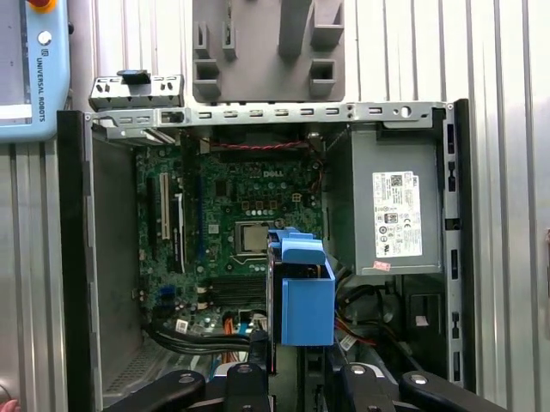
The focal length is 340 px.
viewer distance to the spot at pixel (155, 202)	440 mm
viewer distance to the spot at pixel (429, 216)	308 mm
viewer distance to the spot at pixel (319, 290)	119 mm
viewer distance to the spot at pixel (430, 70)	469 mm
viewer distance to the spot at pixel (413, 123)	295 mm
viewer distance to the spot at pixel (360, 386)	95 mm
